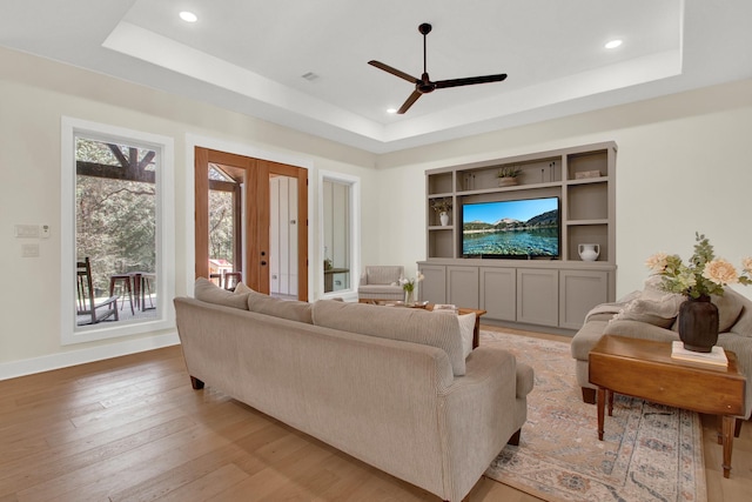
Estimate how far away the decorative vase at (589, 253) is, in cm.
481.6
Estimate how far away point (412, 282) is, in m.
4.221
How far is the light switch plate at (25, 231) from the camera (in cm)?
345.5
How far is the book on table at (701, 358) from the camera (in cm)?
202.7
